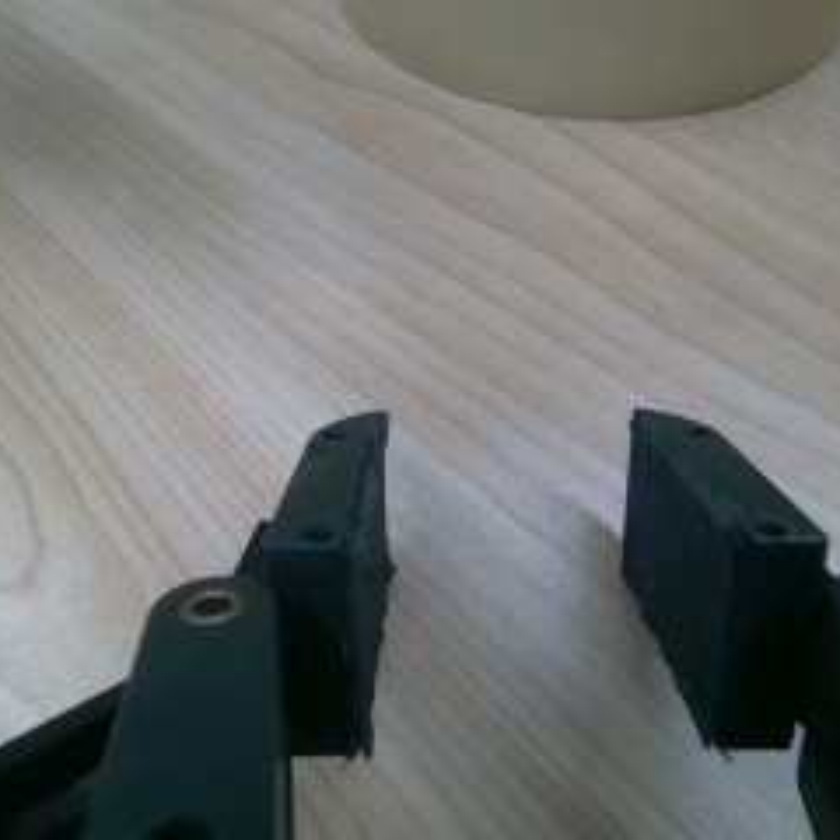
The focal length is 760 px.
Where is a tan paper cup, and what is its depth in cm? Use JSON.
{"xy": [551, 57], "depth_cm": 15.2}
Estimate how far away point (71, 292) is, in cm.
13.7
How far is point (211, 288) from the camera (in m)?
0.14
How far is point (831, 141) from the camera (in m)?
0.16
